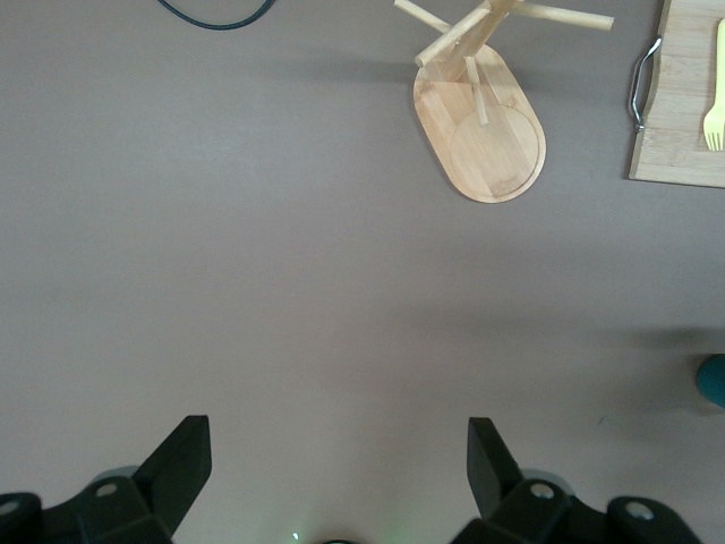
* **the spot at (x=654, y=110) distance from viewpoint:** 22.3 in
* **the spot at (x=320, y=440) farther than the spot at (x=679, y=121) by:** 4.4 in
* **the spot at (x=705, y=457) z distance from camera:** 26.7 in
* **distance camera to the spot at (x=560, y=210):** 24.0 in
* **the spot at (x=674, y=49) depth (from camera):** 21.8 in
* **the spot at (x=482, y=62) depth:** 22.3 in
